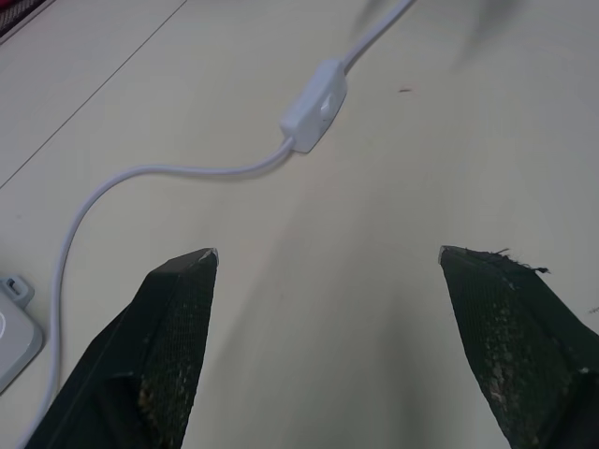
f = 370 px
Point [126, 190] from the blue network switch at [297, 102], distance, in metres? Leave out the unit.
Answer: Not in this picture.
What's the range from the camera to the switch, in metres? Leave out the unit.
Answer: 0.213
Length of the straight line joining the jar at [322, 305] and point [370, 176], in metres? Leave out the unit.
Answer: Not visible.
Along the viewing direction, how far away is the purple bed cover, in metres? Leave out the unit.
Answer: No purple bed cover in view.
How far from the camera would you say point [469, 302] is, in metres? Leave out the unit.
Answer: 0.087
